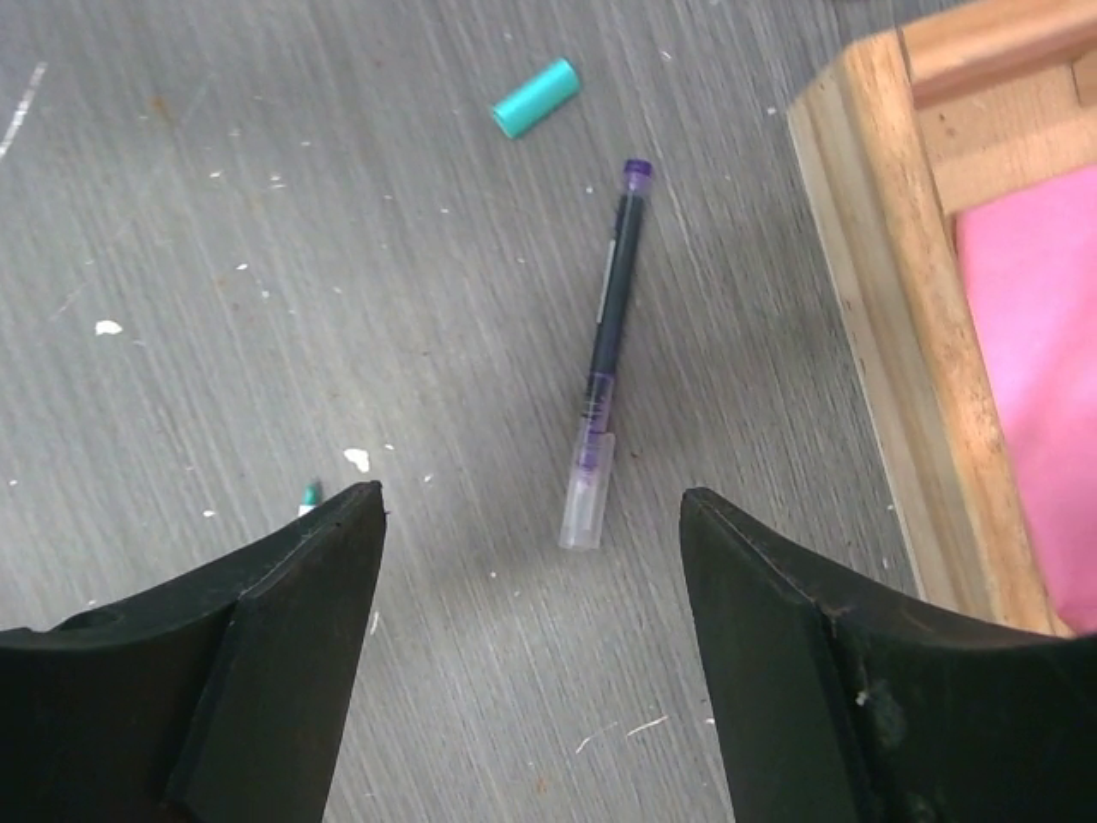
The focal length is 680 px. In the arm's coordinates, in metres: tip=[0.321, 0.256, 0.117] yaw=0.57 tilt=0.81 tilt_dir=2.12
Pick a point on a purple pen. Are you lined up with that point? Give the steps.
Purple pen: pixel (580, 532)
Spot straight below the gripper: (528, 450)
Offset right in the picture ≈ 0.019 m
Offset up in the picture ≈ -0.030 m
Picture right, in the arm's axes = (cos(yaw), sin(yaw)) = (cos(0.57), sin(0.57)) = (0.842, 0.540)
Picture up, in the arm's axes = (-sin(yaw), cos(yaw)) = (-0.540, 0.842)
Move = offset right × picture right + offset up × picture up = 0.019 × (0.842, 0.540) + (-0.030) × (-0.540, 0.842) = (0.032, -0.015) m
Target = tip + move = (0.321, 0.256) + (0.032, -0.015) = (0.353, 0.241) m
Length of the move = √(0.032² + (-0.015)²) = 0.035 m
Lined up (within 0.02 m)? 0.035 ≥ 0.02, so no
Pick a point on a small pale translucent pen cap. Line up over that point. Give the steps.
Small pale translucent pen cap: pixel (588, 484)
Spot straight below the gripper: (528, 450)
Offset right in the picture ≈ 0.021 m
Offset up in the picture ≈ -0.011 m
Picture right, in the arm's axes = (cos(yaw), sin(yaw)) = (cos(0.57), sin(0.57)) = (0.842, 0.540)
Picture up, in the arm's axes = (-sin(yaw), cos(yaw)) = (-0.540, 0.842)
Move = offset right × picture right + offset up × picture up = 0.021 × (0.842, 0.540) + (-0.011) × (-0.540, 0.842) = (0.024, 0.002) m
Target = tip + move = (0.321, 0.256) + (0.024, 0.002) = (0.345, 0.258) m
Length of the move = √(0.024² + 0.002²) = 0.024 m
Lined up before the move (within 0.02 m)? 0.024 ≥ 0.02, so no
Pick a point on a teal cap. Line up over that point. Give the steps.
Teal cap: pixel (532, 102)
Spot straight below the gripper: (528, 450)
Offset right in the picture ≈ 0.001 m
Offset up in the picture ≈ 0.122 m
Picture right, in the arm's axes = (cos(yaw), sin(yaw)) = (cos(0.57), sin(0.57)) = (0.842, 0.540)
Picture up, in the arm's axes = (-sin(yaw), cos(yaw)) = (-0.540, 0.842)
Move = offset right × picture right + offset up × picture up = 0.001 × (0.842, 0.540) + 0.122 × (-0.540, 0.842) = (-0.065, 0.103) m
Target = tip + move = (0.321, 0.256) + (-0.065, 0.103) = (0.256, 0.359) m
Length of the move = √((-0.065)² + 0.103²) = 0.122 m
Lined up before the move (within 0.02 m)? 0.122 ≥ 0.02, so no
